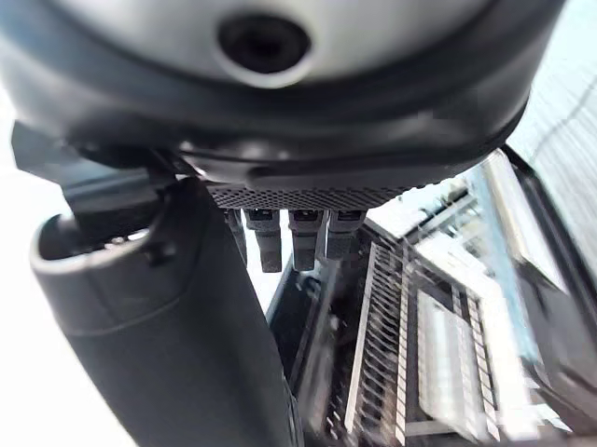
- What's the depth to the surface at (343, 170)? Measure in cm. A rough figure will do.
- 7 cm
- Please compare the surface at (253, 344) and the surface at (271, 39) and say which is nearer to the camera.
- the surface at (271, 39)
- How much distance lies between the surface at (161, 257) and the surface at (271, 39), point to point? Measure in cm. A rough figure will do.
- 4 cm
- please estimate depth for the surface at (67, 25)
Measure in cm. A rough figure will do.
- 4 cm
